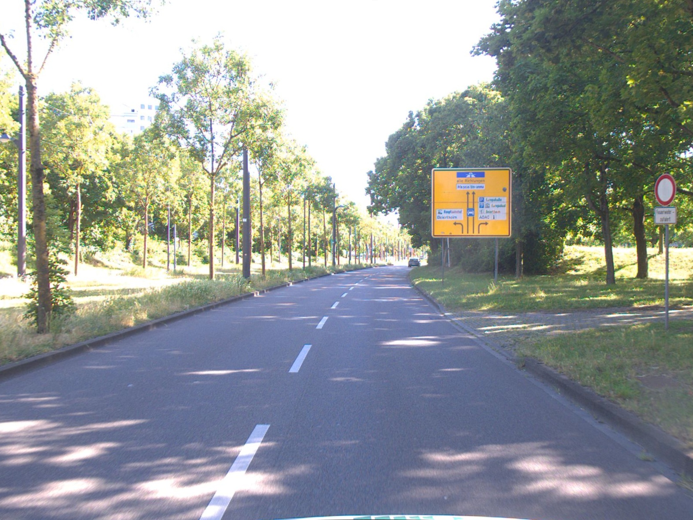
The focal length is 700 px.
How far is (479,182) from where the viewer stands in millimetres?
31093

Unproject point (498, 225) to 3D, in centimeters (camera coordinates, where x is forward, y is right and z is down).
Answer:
(3099, 680, -147)

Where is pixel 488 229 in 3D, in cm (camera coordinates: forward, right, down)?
(3106, 637, -127)

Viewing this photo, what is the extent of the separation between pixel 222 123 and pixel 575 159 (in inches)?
599

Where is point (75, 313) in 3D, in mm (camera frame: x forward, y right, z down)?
(12184, -4644, 879)

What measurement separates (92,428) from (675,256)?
40.9m

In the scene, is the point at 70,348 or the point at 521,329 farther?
the point at 521,329

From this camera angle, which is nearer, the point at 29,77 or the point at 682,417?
the point at 682,417

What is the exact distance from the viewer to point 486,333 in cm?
1439

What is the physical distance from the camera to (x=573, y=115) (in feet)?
81.1

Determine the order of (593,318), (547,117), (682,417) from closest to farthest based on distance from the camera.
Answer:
1. (682,417)
2. (593,318)
3. (547,117)

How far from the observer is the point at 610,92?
17606 mm

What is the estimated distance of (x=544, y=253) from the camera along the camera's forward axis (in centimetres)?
4041

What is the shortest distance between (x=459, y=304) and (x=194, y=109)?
10.6 metres

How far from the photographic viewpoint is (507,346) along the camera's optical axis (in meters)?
12.3

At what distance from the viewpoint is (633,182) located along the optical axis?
1150 inches

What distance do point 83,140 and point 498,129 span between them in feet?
68.3

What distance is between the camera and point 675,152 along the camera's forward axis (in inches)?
1089

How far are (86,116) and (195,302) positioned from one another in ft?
63.7

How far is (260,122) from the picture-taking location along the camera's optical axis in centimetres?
2675

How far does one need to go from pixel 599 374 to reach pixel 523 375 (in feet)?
3.97

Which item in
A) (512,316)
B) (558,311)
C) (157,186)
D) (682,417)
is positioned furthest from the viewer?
(157,186)

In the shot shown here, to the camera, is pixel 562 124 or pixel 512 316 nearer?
pixel 512 316
